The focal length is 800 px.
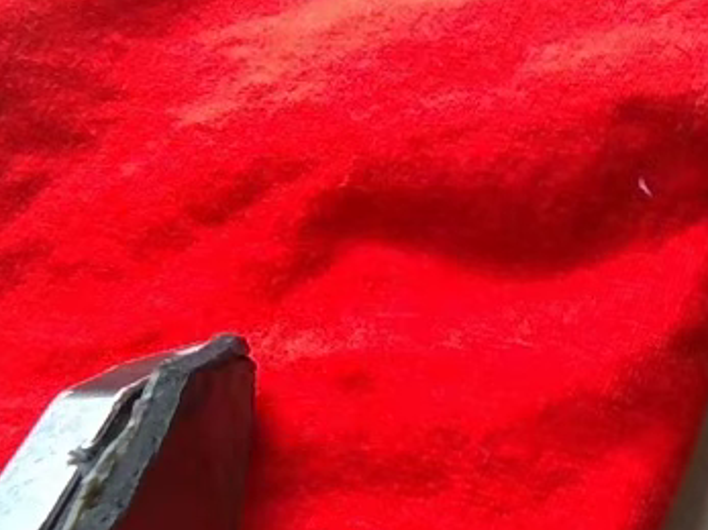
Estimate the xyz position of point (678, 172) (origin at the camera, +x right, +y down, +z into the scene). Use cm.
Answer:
(4.2, -1.2, 9.9)

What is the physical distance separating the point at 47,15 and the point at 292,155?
6.5 centimetres

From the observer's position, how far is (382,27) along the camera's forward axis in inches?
5.20

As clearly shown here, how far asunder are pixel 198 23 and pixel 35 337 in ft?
0.21

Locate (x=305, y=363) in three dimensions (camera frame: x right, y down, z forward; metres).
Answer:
(-0.006, 0.013, 0.107)

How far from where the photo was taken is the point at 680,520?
0.307 ft

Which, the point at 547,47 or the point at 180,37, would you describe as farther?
the point at 180,37

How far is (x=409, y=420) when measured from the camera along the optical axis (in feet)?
0.32

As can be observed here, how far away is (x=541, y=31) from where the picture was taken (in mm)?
119

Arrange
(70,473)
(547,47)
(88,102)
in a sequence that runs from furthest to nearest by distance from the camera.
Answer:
(88,102), (547,47), (70,473)

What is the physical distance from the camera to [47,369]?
12.3cm

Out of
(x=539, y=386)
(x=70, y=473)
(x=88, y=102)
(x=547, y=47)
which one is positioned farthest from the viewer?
(x=88, y=102)

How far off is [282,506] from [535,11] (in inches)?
3.21

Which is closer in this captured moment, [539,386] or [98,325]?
[539,386]

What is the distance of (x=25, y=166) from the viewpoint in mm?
148

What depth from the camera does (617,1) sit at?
0.12 metres

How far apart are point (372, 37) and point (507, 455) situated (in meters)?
0.07

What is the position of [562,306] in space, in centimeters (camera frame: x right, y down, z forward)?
(2.6, 0.5, 9.9)

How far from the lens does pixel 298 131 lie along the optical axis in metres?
0.13

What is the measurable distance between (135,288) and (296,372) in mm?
34

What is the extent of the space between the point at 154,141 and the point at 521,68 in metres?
0.06

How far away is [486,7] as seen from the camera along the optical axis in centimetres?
12.5

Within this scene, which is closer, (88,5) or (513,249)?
(513,249)
